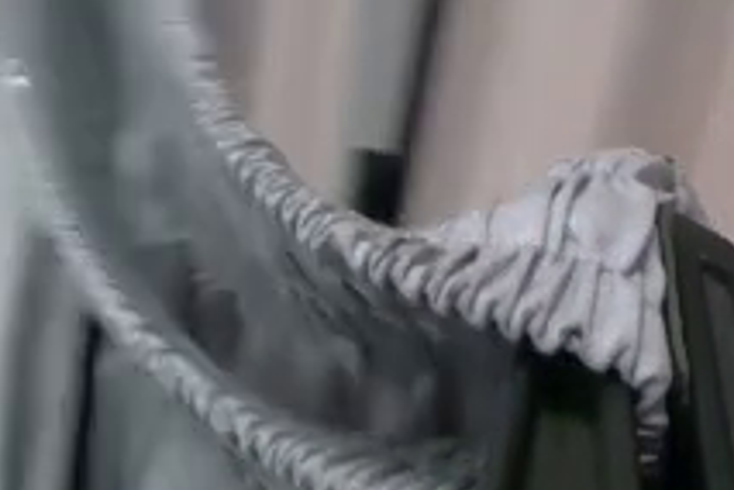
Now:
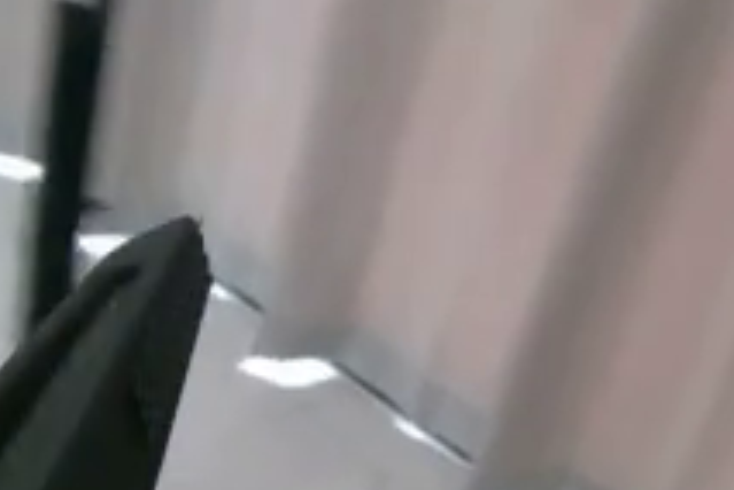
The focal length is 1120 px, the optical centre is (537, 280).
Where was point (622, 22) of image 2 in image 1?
out of view
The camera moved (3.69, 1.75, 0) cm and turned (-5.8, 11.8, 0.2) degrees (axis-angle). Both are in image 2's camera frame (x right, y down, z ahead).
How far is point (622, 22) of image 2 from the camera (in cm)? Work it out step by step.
Match in image 1: out of view, so can't triangulate
Depth by eye ≈ 134.8 cm
